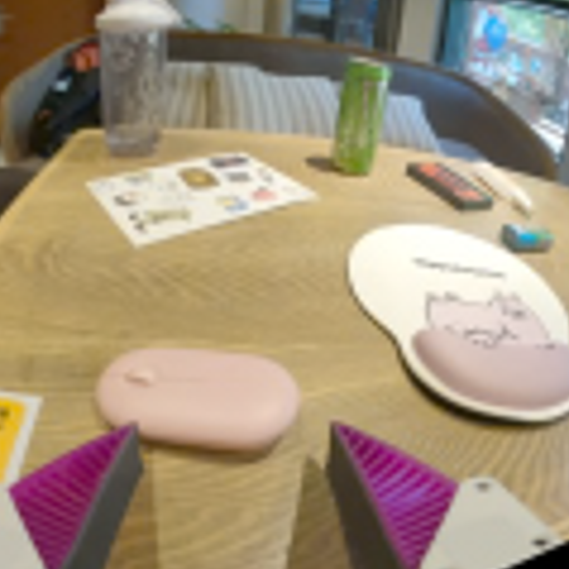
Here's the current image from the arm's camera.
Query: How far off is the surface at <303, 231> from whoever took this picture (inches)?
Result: Approx. 15.3 in.
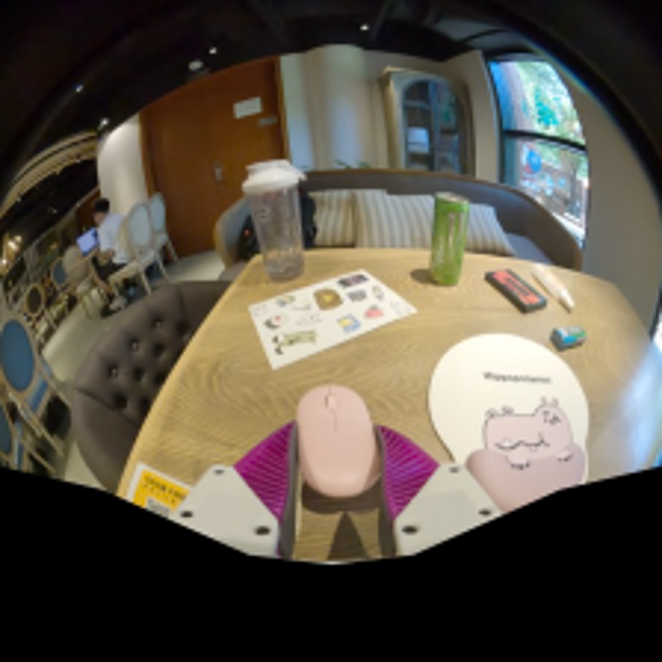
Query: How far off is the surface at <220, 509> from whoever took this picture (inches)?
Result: Approx. 2.7 in.
